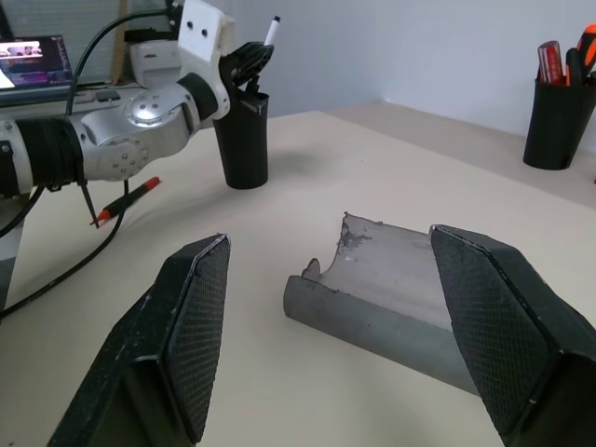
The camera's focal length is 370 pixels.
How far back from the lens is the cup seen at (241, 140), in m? Depth: 0.458 metres.
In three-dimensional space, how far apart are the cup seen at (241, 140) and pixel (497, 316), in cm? Roughly 42.0 centimetres.
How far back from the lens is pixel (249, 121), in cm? Estimated at 44.7 centimetres.
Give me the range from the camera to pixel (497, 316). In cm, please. Roughly 7.0 centimetres from the viewpoint.
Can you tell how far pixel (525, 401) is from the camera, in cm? Somewhere near 6.3 centimetres.
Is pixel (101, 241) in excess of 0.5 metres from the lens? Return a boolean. false
